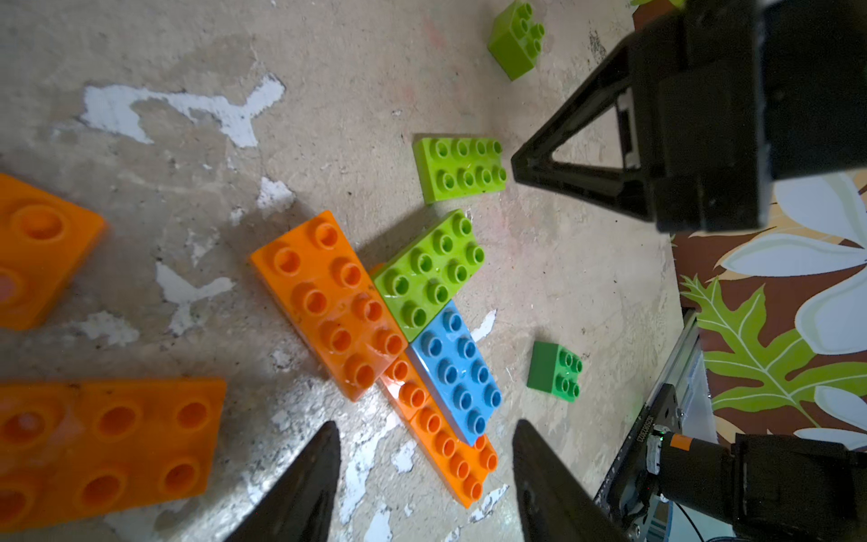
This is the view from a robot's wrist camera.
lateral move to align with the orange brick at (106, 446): Left 3 in.
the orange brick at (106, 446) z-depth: 3 in.
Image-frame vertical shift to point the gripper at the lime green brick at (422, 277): Up.
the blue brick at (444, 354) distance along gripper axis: 2 in.
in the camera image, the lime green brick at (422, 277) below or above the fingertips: Above.
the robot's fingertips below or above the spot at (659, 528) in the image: Above.
